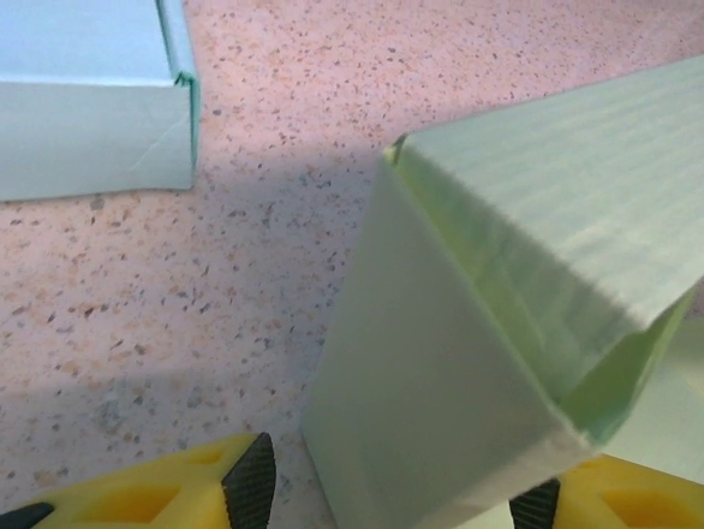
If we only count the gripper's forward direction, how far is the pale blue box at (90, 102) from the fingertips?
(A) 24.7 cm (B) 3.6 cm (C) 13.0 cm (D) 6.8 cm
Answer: (D)
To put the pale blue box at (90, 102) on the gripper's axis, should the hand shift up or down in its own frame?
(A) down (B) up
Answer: (B)
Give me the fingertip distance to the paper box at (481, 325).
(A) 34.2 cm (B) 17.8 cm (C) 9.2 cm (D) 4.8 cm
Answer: (D)
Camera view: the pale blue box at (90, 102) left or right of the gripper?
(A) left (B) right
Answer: (A)
